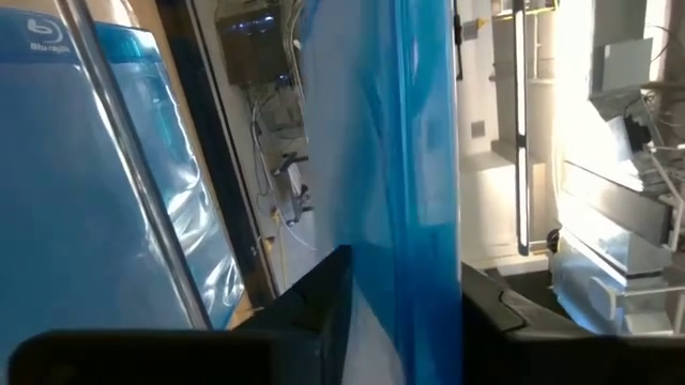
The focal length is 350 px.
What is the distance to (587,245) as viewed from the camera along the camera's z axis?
10.357 feet

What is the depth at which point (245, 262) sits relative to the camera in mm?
285

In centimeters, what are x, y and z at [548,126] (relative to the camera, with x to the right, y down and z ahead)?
(197.3, -67.6, 334.4)

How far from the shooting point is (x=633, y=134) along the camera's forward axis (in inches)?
96.96

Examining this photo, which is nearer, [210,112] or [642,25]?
[210,112]

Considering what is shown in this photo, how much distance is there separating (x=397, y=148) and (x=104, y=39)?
0.555 feet

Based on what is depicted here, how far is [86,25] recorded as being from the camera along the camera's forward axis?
6.18 inches

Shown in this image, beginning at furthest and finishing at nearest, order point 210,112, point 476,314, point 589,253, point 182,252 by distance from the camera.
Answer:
point 589,253, point 210,112, point 182,252, point 476,314

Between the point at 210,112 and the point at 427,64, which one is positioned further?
the point at 210,112

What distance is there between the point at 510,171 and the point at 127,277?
3973 millimetres

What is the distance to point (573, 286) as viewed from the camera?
135.61 inches

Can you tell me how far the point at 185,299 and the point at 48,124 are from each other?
108 mm

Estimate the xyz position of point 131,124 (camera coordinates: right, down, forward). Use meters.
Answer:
(-0.108, -0.036, 0.174)

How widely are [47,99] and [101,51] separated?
4.2cm

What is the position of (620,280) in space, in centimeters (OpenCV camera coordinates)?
(223.0, 68.8, 278.3)

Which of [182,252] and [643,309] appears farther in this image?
[643,309]

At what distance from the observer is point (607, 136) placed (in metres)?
2.707

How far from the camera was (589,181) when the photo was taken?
303.0 cm

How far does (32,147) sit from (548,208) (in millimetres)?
4155

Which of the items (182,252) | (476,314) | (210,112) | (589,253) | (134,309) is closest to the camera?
(476,314)

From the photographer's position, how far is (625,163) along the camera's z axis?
8.480ft

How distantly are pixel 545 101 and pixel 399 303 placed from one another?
3.827 meters

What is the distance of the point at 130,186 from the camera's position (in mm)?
169
